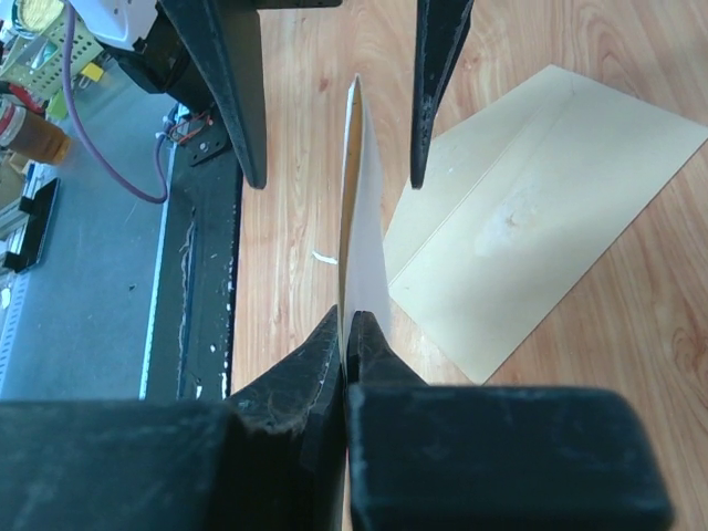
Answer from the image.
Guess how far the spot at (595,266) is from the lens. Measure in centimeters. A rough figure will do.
Depth: 30 cm.
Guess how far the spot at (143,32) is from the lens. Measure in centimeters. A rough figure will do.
Depth: 50 cm.
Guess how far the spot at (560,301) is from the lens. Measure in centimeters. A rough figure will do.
Depth: 30 cm.
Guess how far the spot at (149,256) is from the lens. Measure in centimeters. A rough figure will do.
Depth: 60 cm.
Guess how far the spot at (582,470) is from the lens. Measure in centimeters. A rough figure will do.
Depth: 3 cm.
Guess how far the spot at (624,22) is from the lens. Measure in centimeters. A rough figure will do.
Depth: 34 cm.
